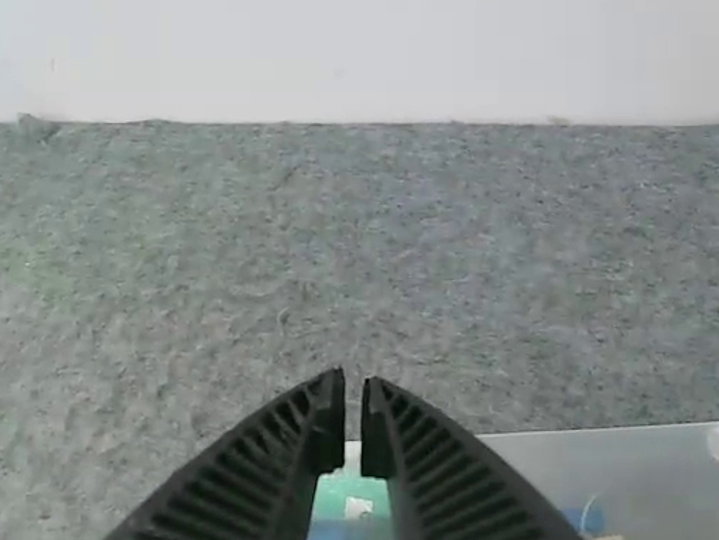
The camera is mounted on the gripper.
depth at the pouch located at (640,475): 0.279 metres.
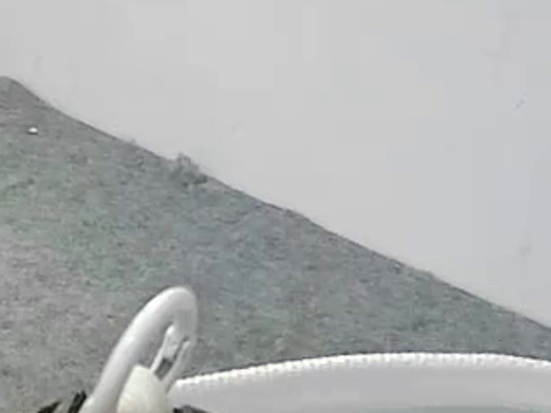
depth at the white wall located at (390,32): 0.557 metres.
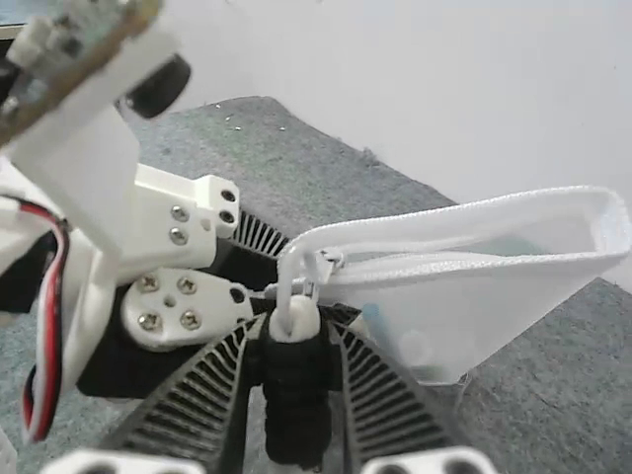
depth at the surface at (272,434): 0.125 metres.
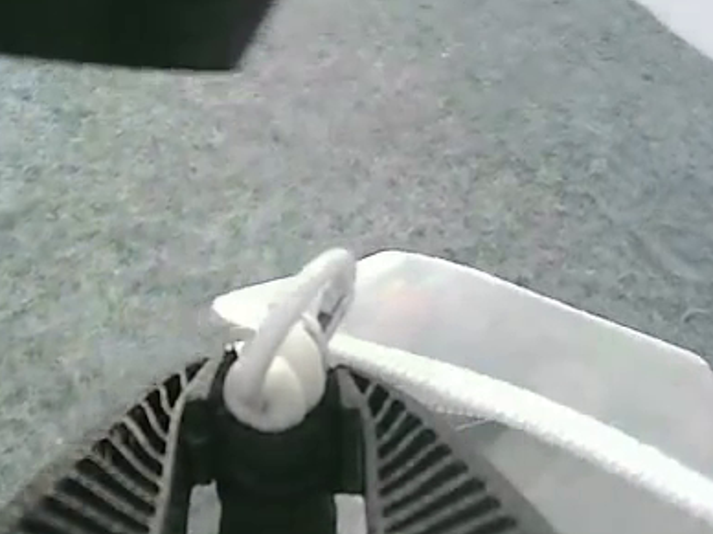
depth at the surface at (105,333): 0.313 metres.
